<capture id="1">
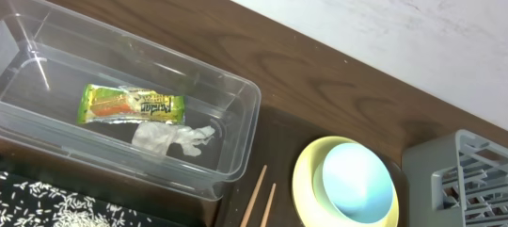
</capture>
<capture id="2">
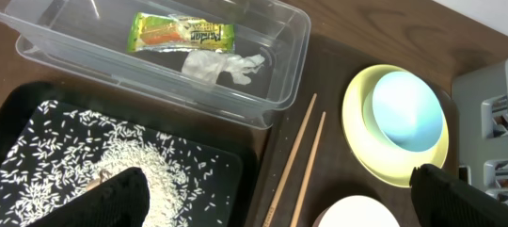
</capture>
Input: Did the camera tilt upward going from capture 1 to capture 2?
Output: no
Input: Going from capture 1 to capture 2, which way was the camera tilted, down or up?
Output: down
